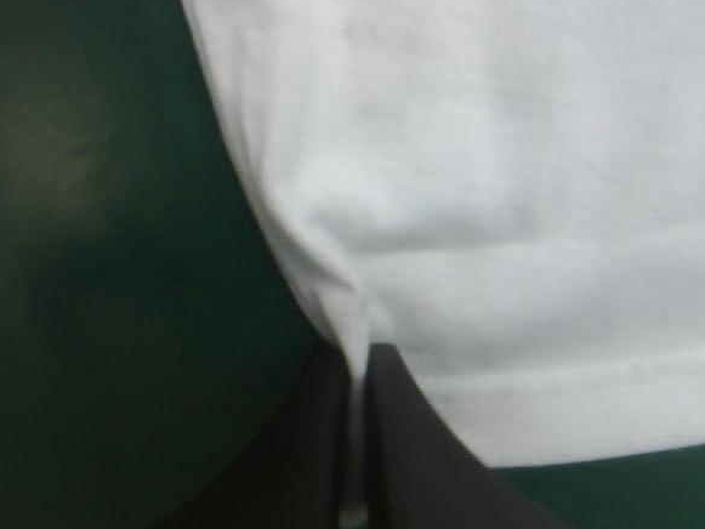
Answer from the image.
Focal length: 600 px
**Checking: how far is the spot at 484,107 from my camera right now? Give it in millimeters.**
112

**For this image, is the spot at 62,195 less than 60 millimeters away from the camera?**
No.

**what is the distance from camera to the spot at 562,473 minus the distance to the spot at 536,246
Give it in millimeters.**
21

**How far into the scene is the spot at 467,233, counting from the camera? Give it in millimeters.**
118

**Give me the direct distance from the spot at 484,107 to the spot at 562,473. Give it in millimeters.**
87

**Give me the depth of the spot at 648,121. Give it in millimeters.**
117

